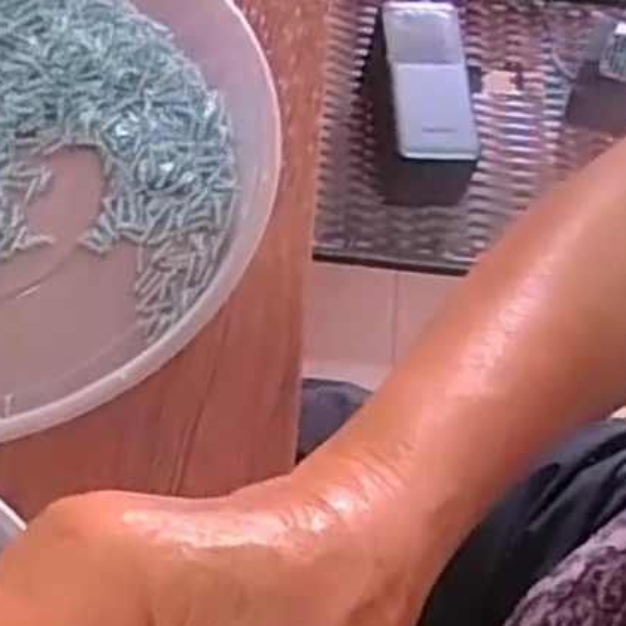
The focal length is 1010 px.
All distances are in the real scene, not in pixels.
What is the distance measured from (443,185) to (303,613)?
0.483 m

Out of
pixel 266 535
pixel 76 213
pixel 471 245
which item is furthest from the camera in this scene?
pixel 471 245

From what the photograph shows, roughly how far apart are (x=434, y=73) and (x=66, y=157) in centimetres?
32.2

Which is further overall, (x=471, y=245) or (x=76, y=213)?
(x=471, y=245)

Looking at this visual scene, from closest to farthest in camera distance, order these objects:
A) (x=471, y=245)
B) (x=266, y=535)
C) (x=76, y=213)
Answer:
(x=266, y=535) → (x=76, y=213) → (x=471, y=245)

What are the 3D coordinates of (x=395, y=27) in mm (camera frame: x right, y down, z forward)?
(53, -186, 661)

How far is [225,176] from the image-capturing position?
1.269 feet

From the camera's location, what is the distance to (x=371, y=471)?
238 millimetres

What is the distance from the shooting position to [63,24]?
1.330 ft

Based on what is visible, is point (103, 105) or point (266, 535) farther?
point (103, 105)

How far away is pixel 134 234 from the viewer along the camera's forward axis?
14.75 inches

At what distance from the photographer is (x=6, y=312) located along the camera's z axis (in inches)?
14.11

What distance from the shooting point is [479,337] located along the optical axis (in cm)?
27.8

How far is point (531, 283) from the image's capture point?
0.949 feet

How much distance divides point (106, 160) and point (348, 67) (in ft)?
1.155

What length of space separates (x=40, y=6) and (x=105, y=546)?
0.940 ft

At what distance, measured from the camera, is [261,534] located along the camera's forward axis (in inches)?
8.18

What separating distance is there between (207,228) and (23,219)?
0.227ft

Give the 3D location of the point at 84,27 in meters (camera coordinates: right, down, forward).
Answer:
(-0.094, -0.117, 0.407)

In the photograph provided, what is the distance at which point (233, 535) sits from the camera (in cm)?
20.3

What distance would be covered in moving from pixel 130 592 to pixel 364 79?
21.85 inches

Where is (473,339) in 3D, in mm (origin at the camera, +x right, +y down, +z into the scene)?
(43, 7, 277)
